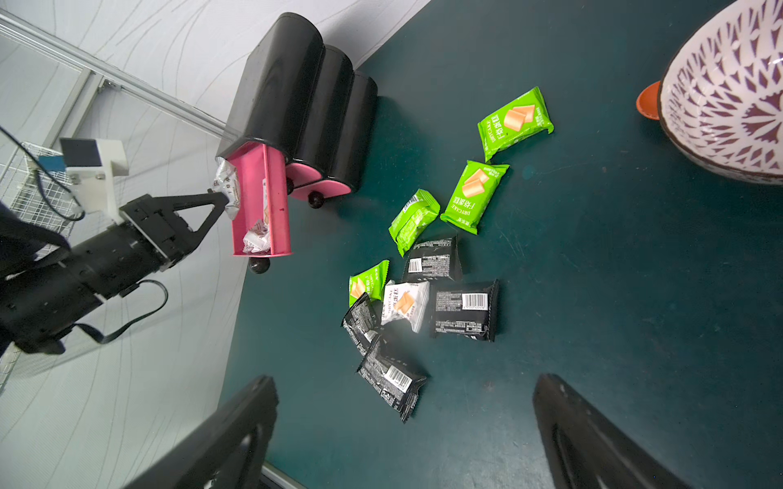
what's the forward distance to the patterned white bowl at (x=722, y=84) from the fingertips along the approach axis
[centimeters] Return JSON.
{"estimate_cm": 14.4}
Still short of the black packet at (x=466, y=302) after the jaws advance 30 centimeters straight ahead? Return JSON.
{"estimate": false}
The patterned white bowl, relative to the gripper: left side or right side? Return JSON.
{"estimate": "right"}
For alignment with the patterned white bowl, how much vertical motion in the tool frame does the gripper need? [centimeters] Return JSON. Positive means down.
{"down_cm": -9.3}
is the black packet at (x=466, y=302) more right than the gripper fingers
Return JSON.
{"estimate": true}
